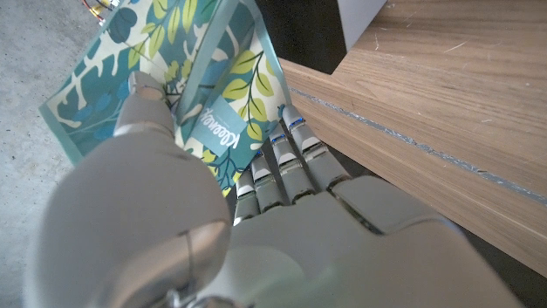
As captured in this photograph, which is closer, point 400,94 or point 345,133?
point 400,94

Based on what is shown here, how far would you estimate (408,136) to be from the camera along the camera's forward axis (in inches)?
12.69

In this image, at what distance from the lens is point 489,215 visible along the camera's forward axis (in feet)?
1.103

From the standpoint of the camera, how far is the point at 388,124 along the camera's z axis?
1.096 ft

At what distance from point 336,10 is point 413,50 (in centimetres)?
10.9

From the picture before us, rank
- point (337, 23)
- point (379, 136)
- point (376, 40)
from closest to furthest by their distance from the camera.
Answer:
point (337, 23) < point (376, 40) < point (379, 136)

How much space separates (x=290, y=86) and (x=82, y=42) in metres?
0.721

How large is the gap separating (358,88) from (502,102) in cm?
16.0

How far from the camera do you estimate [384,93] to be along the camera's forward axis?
0.283 meters

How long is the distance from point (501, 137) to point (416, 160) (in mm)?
158

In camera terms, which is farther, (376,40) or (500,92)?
(376,40)

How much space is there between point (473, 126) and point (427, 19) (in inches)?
5.16

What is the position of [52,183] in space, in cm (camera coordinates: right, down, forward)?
(-83.5, 10.4, 72.0)

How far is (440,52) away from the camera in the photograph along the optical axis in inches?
7.31

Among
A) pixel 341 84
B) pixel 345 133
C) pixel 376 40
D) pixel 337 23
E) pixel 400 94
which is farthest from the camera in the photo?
pixel 345 133

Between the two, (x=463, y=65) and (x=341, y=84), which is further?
(x=341, y=84)

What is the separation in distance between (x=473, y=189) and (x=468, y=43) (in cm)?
25.5

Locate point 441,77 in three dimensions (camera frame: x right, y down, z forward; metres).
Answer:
(0.169, -0.071, 0.203)

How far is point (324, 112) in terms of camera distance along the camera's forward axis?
491mm

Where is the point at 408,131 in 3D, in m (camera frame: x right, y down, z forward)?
(0.212, -0.032, 0.311)

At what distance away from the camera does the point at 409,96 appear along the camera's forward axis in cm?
25.3

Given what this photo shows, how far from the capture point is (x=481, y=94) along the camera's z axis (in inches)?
7.44

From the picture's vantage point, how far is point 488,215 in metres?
0.340
